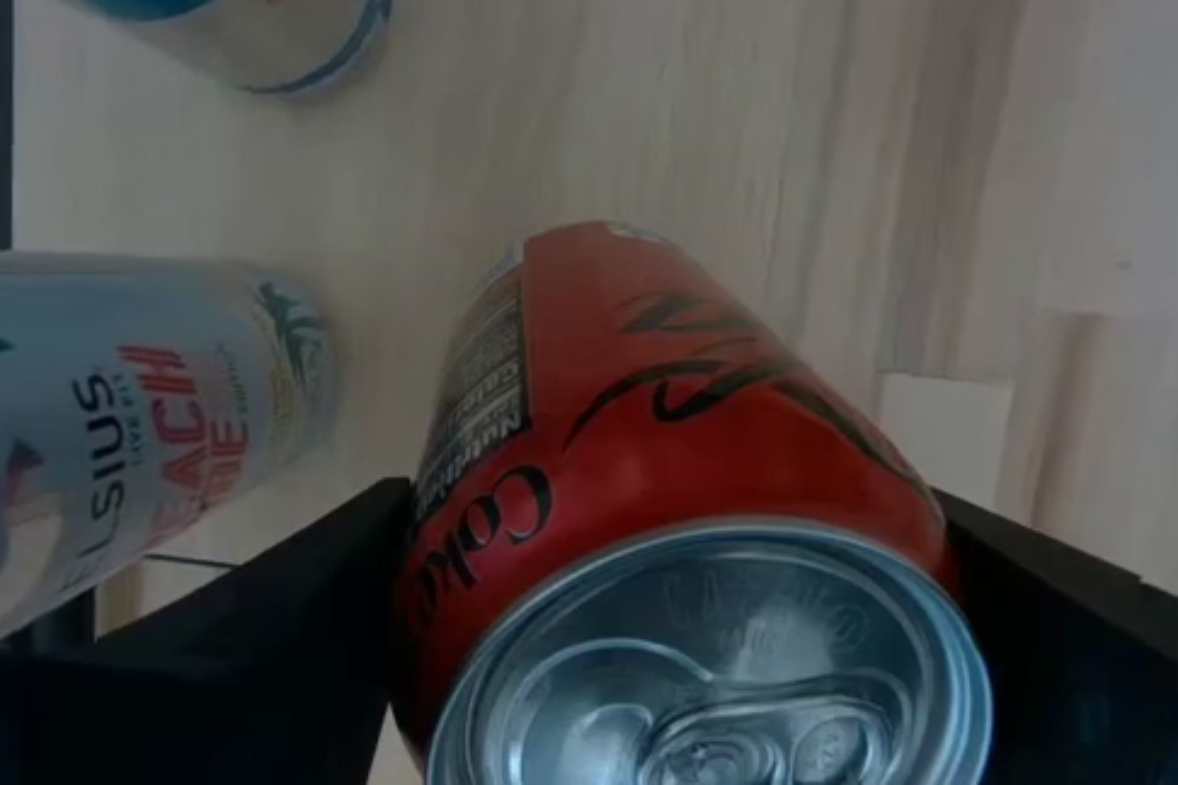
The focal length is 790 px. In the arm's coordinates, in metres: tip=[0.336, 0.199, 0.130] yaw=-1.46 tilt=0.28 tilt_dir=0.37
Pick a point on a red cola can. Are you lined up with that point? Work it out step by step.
Red cola can: pixel (689, 652)
Going straight down, the gripper lands at: (679, 527)
Error right in the picture ~ 0.001 m
Error up in the picture ~ -0.003 m
Picture right, in the arm's axes = (cos(yaw), sin(yaw)) = (cos(-1.46), sin(-1.46)) = (0.111, -0.994)
Picture up, in the arm's axes = (-sin(yaw), cos(yaw)) = (0.994, 0.111)
Move = error right * picture right + error up * picture up = 0.001 * (0.111, -0.994) + (-0.003) * (0.994, 0.111) = (-0.003, -0.001) m
Goal = tip + move = (0.336, 0.199) + (-0.003, -0.001) = (0.333, 0.198) m
Length of the move = sqrt((-0.003)**2 + (-0.001)**2) = 0.003 m
Lined up (within 0.02 m)? 0.003 < 0.02, so yes
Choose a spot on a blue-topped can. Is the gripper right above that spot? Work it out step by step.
Blue-topped can: pixel (265, 15)
Going straight down, the gripper lands at: (679, 527)
Error right in the picture ~ -0.077 m
Error up in the picture ~ 0.086 m
Picture right, in the arm's axes = (cos(yaw), sin(yaw)) = (cos(-1.46), sin(-1.46)) = (0.111, -0.994)
Picture up, in the arm's axes = (-sin(yaw), cos(yaw)) = (0.994, 0.111)
Move = error right * picture right + error up * picture up = -0.077 * (0.111, -0.994) + 0.086 * (0.994, 0.111) = (0.077, 0.086) m
Goal = tip + move = (0.336, 0.199) + (0.077, 0.086) = (0.413, 0.285) m
Length of the move = sqrt(0.077**2 + 0.086**2) = 0.115 m
Lined up (within 0.02 m)? 0.115 >= 0.02, so no
